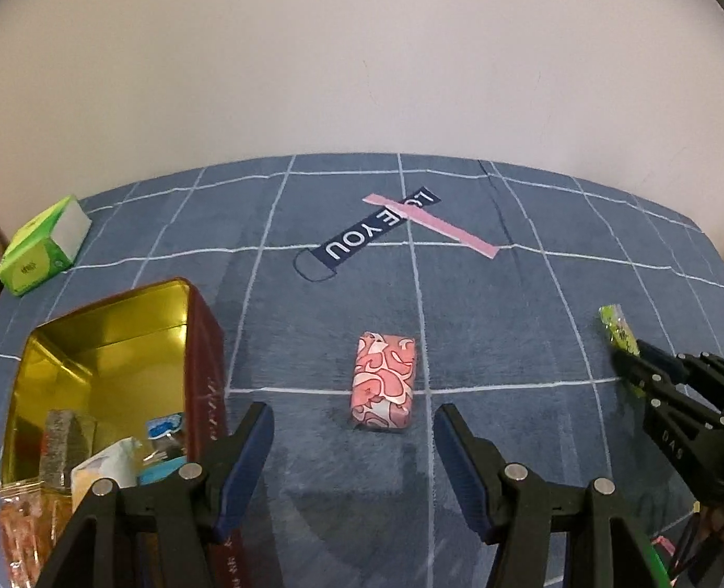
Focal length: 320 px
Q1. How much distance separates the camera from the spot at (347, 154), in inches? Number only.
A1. 14.4

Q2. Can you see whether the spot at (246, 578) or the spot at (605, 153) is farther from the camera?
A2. spot at (605, 153)

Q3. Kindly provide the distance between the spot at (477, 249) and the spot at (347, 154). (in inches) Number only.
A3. 8.1

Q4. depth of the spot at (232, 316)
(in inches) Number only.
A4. 8.6

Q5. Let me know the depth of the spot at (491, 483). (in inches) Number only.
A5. 2.6

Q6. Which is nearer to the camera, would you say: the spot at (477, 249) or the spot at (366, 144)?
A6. spot at (477, 249)

